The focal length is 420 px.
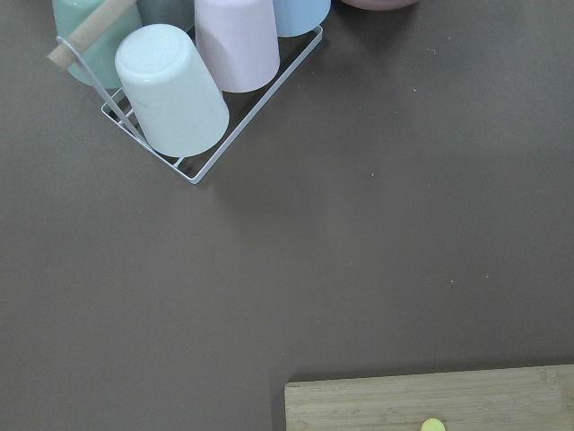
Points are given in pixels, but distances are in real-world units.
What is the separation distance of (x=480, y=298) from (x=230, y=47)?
32.9 cm

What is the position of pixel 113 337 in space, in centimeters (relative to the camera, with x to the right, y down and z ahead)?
(-16.9, 11.5, 40.4)

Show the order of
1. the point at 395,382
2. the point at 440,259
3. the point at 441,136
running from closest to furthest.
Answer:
the point at 395,382, the point at 440,259, the point at 441,136

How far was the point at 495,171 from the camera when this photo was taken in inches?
17.38

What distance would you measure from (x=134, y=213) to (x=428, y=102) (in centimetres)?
33.7

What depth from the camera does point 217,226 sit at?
42.9 cm

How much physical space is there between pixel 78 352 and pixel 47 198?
161 mm

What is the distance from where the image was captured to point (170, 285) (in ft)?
1.362

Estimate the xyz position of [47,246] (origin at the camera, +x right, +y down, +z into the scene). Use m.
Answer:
(-0.245, 0.029, 0.424)

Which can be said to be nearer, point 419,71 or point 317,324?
point 317,324

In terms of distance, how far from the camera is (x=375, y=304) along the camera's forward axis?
41.1cm

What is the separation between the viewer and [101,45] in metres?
0.326

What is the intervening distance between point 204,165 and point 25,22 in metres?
0.280

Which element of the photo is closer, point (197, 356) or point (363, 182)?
point (197, 356)

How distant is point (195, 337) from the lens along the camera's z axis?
404 mm

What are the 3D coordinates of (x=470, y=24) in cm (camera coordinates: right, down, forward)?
(21.2, -22.4, 48.2)

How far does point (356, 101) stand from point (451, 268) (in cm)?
20.4

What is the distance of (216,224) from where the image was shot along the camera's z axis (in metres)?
0.429

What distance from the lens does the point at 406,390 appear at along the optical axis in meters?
0.380

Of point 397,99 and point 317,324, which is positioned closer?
point 317,324

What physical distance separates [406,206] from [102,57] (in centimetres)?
31.2

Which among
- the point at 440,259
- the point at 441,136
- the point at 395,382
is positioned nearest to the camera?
the point at 395,382

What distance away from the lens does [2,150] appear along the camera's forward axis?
448 mm
